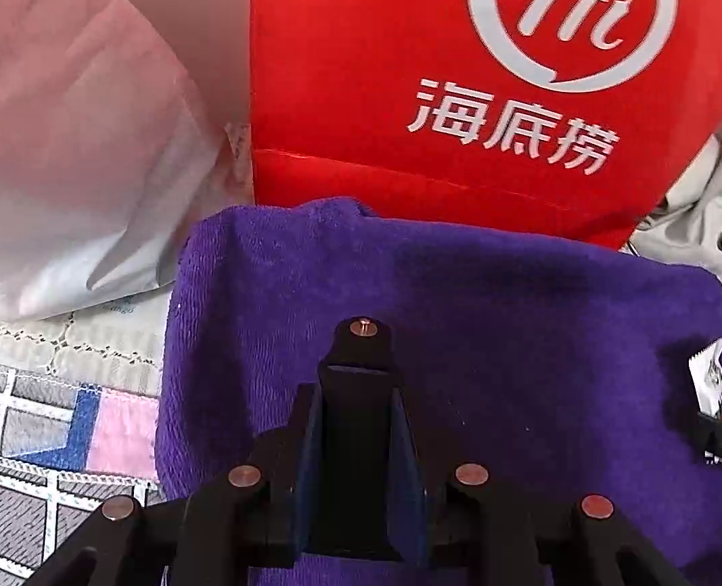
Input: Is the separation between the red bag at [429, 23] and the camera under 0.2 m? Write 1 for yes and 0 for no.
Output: 1
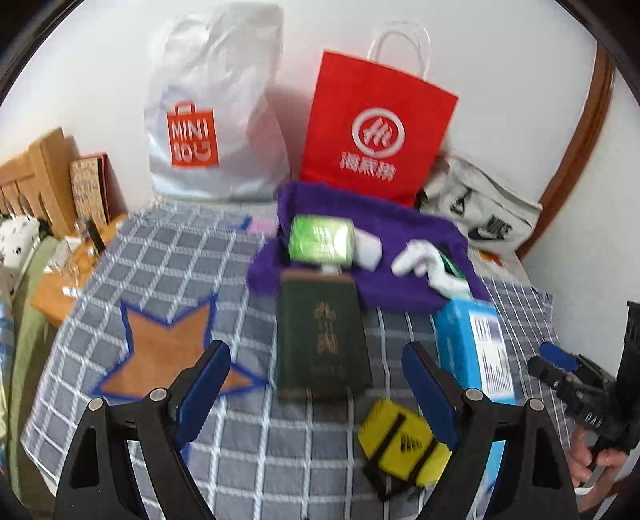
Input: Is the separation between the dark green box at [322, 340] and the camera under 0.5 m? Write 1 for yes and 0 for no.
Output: 1
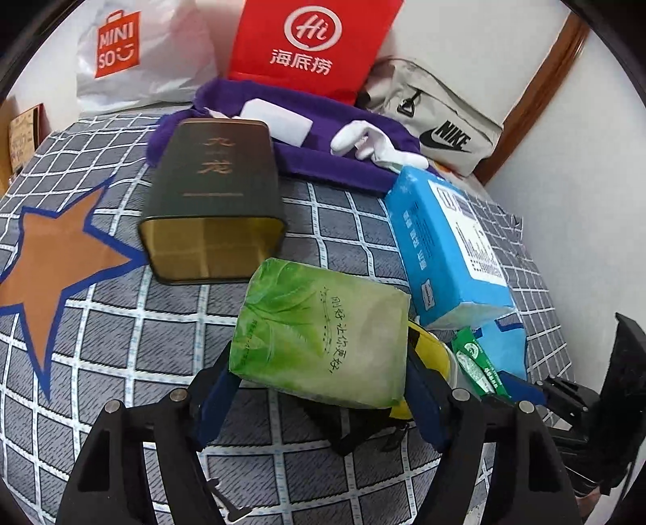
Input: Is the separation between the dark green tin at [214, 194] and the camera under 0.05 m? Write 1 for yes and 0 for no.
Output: 0
